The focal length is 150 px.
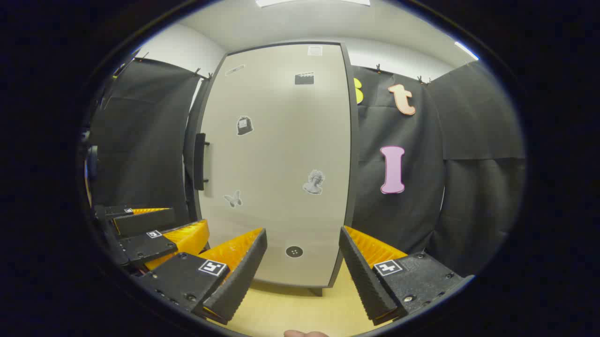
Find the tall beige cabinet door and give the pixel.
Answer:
(276, 159)

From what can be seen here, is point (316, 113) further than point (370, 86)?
No

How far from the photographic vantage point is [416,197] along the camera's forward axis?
0.693m

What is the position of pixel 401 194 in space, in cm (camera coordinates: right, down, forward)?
(57.3, 14.3, 71.0)

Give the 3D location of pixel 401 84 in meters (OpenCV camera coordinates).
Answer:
(0.718, -0.710, 0.706)

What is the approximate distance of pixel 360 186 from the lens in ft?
2.451

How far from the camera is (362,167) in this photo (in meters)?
0.751

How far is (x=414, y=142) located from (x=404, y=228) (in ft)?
1.944

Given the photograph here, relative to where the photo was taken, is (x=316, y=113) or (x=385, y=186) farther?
(x=385, y=186)

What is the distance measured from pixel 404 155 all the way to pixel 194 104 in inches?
60.72

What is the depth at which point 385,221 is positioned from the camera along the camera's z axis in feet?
2.356

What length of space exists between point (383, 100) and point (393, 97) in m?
0.096

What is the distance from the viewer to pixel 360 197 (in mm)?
744

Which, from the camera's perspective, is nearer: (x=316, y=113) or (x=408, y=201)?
(x=316, y=113)

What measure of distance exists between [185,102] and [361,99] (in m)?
1.269

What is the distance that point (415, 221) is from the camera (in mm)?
687

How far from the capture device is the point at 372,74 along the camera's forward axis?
2.424ft

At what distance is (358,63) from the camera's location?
75.3cm
